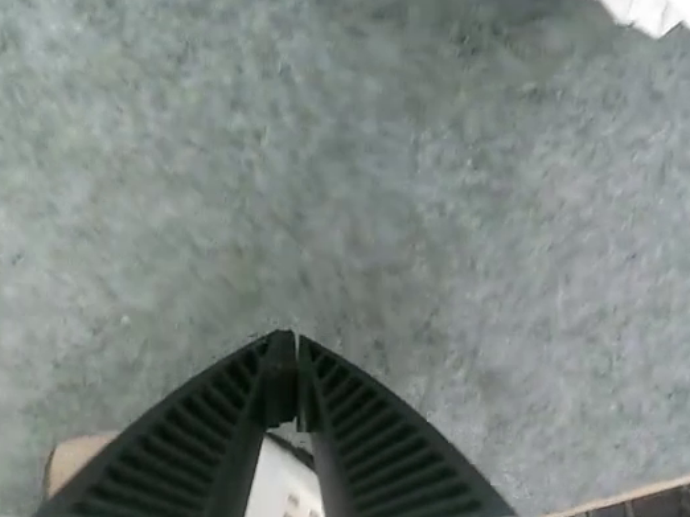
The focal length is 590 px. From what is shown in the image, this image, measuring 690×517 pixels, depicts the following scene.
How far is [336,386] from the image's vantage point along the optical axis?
0.118m

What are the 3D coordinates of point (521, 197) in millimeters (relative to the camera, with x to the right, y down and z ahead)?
(63, -22, 215)

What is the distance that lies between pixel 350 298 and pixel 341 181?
44mm

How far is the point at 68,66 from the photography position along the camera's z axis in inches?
7.68

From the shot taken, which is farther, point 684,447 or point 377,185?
point 684,447

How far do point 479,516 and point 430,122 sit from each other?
14.9 cm

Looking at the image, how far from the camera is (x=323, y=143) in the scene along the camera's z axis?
20.6 cm

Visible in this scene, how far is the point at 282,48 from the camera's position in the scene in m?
0.197

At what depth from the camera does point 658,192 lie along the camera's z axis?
218 millimetres

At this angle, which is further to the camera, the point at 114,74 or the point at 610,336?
the point at 610,336

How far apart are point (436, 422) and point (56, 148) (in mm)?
173

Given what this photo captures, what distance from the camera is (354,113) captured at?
0.670ft

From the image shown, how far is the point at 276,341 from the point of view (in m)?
0.130

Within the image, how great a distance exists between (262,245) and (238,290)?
1.9cm

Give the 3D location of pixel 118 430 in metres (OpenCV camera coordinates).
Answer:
(-0.088, 0.067, 0.232)

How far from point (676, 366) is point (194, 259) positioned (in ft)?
0.621

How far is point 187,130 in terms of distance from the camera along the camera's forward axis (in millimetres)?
202

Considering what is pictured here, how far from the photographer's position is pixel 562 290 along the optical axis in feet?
0.737

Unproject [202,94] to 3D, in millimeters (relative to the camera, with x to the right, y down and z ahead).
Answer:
(-48, -55, 200)

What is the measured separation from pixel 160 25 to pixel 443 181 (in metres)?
0.108
